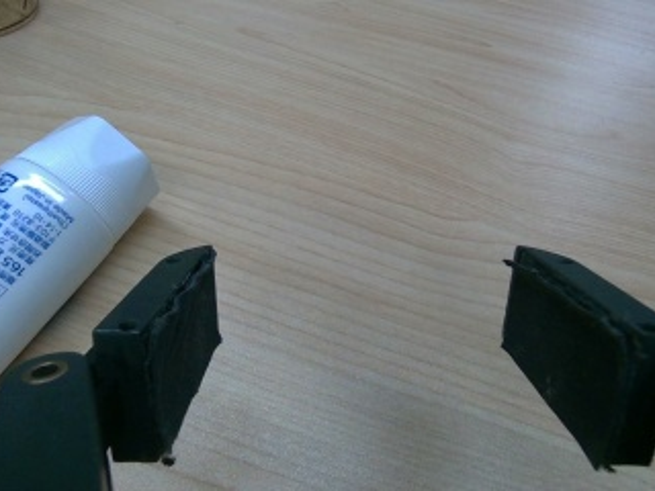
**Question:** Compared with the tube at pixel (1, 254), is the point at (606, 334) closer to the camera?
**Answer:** Yes

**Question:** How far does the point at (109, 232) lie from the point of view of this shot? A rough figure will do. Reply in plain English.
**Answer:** The depth is 137 millimetres.

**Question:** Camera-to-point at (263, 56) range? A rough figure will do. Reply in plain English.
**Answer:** It's about 241 millimetres away.

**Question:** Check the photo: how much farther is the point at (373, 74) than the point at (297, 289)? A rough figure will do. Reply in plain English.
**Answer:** Approximately 86 millimetres.

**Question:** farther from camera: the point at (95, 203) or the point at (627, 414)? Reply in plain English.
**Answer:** Looks like the point at (95, 203).

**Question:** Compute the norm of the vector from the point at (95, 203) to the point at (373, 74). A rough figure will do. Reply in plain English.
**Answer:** Just about 165 millimetres.

